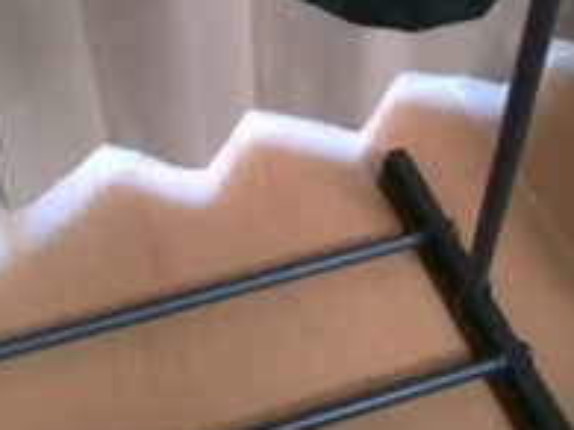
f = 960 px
the spot at pixel x=289, y=131 depth estimate ... 116.1 cm
the spot at pixel x=351, y=393 range from camera ... 93.1 cm
camera depth of the spot at pixel x=139, y=192 ... 110.3 cm
the spot at pixel x=407, y=134 distance from lens ... 117.3 cm
